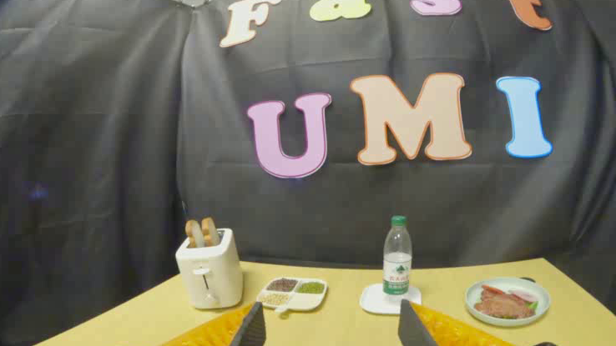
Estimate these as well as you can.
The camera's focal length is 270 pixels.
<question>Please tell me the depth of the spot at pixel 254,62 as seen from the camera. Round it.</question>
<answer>93 cm</answer>
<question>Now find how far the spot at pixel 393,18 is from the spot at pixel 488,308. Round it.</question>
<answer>101 cm</answer>
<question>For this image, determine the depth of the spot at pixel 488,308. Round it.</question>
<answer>39 cm</answer>
